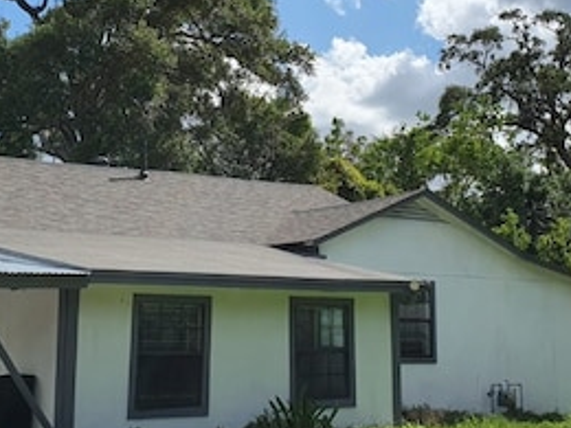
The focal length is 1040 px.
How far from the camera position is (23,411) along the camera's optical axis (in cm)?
1226

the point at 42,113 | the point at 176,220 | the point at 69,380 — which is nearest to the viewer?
the point at 69,380

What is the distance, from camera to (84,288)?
12.1 m

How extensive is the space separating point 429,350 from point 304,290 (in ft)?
14.7

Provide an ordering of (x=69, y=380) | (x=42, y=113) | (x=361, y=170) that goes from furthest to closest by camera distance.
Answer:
(x=361, y=170) → (x=42, y=113) → (x=69, y=380)

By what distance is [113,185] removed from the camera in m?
19.1

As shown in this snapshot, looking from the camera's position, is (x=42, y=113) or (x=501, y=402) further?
(x=42, y=113)

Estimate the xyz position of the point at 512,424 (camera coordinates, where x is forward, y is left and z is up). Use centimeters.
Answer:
(1648, -353, -326)

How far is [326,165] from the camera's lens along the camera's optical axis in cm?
3635

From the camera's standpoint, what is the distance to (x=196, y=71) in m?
34.3

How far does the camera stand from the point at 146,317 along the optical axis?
12.7 m

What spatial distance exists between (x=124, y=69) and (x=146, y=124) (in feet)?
6.32

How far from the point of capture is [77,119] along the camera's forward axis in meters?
32.0

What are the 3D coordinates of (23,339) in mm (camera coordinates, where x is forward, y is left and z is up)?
(12853, 3195, -1508)

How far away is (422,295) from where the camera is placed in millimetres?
17807

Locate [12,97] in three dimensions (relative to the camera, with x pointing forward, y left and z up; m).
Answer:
(31.12, 8.21, 3.51)

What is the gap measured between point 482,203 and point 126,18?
492 inches

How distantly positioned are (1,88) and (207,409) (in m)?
21.0

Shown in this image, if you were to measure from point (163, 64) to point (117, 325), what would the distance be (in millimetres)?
20500

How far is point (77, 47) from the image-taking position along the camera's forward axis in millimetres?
31329

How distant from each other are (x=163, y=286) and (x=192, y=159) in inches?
782
